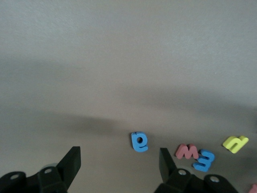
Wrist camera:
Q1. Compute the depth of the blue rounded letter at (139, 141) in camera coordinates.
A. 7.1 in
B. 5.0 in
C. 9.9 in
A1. C. 9.9 in

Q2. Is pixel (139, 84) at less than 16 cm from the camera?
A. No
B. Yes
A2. A. No

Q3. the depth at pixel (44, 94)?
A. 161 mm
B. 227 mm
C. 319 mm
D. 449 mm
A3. B. 227 mm

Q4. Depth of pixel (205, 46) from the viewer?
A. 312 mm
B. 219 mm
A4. B. 219 mm

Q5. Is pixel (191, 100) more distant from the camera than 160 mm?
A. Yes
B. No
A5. A. Yes

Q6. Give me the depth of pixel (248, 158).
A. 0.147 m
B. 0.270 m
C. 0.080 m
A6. B. 0.270 m

